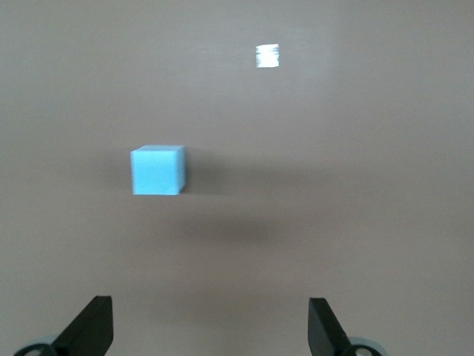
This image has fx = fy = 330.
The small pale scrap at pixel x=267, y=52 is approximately 3.1 cm in width.
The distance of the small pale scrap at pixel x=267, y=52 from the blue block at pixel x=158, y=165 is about 21.8 cm.
